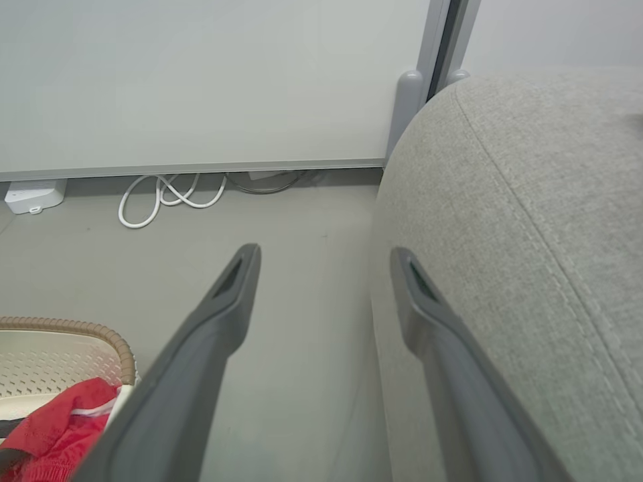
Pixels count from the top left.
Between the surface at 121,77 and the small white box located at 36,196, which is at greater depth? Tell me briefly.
The small white box located at 36,196.
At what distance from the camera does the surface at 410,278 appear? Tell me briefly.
Around 8.7 cm.
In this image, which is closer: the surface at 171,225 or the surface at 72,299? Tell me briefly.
Closer: the surface at 72,299
